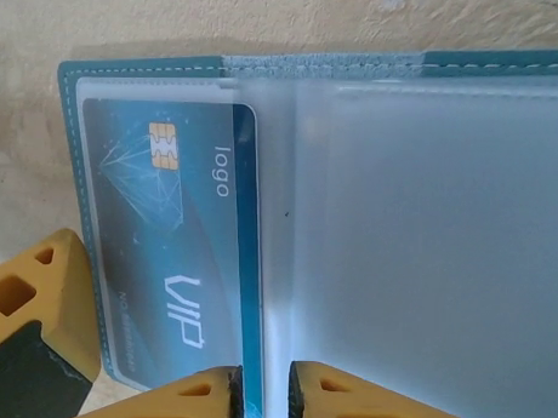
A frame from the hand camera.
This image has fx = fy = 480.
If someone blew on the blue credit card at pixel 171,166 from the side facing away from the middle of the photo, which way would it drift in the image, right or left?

right

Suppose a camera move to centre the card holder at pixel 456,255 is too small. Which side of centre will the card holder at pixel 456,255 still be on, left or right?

right

